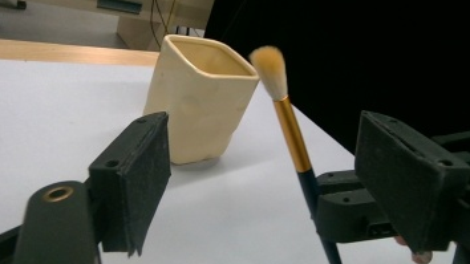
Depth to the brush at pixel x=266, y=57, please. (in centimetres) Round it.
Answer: 11 centimetres.
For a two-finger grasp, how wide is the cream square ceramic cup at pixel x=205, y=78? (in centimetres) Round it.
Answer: About 10 centimetres, judging by the image.
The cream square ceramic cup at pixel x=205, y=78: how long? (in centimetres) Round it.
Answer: Approximately 14 centimetres.
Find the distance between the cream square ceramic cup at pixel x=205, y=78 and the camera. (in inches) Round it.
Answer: Roughly 9 inches.
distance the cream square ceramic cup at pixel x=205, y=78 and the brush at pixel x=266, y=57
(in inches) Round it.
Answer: That's roughly 5 inches.
